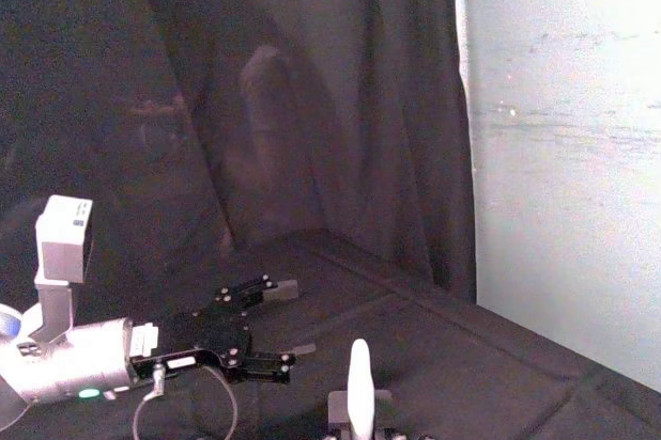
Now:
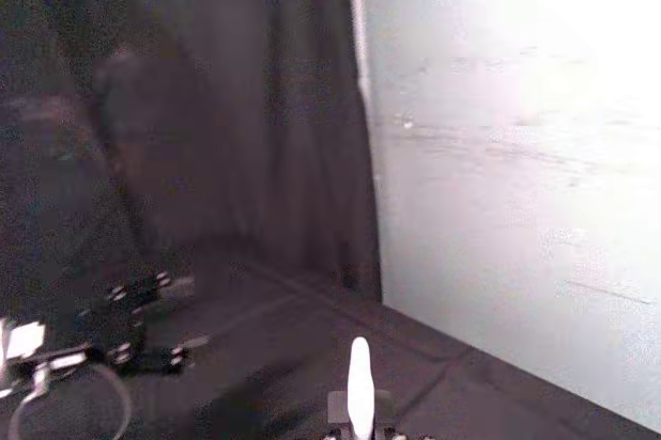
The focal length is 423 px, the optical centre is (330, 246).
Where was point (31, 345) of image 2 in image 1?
[148, 345]
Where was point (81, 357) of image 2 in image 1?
[194, 359]
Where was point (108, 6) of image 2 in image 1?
[208, 8]
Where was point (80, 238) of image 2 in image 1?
[181, 234]
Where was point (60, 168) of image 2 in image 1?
[164, 167]
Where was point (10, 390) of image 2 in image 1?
[130, 385]
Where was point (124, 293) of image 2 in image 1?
[230, 295]
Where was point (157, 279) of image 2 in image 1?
[261, 281]
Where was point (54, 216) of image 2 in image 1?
[158, 212]
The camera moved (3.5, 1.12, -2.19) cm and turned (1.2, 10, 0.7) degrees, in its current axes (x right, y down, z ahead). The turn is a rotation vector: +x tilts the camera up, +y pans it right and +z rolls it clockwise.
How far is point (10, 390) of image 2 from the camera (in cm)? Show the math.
Same point in image 1: (130, 385)
Lens distortion: small
With the camera's turn undone = (130, 385) rotated by (-1.2, -10, -0.7) degrees = (30, 414)
Disparity in y = 414 - 390 = 24 px
Pixels from centre = 414 - 246 = 168 px
Depth = (focal length * move down - pixels from centre * move ahead) / disparity = (423 * 1.12 - 168 * (-2.19)) / 24 = (473.76 - (-367.92)) / 24 = 841.68 / 24 = 35.1 cm
